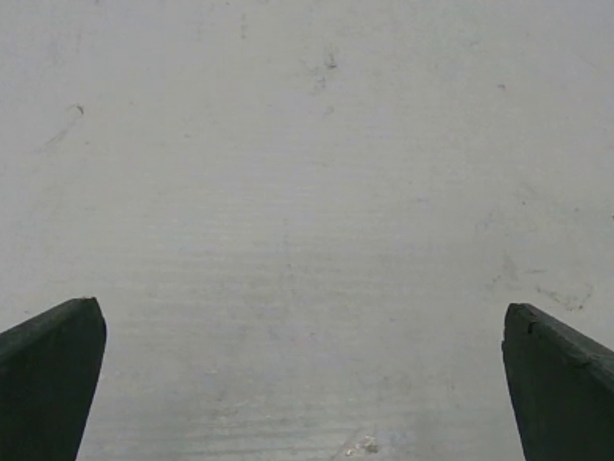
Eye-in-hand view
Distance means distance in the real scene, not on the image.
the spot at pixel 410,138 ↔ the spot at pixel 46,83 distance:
0.138 m
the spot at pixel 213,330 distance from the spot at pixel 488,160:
0.116 m
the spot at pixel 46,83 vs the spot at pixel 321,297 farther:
the spot at pixel 46,83
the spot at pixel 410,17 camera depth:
0.277 m
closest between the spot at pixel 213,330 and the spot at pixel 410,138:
the spot at pixel 213,330
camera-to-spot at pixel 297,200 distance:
0.235 m
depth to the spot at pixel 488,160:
0.245 m
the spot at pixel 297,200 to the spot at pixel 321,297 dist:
0.037 m
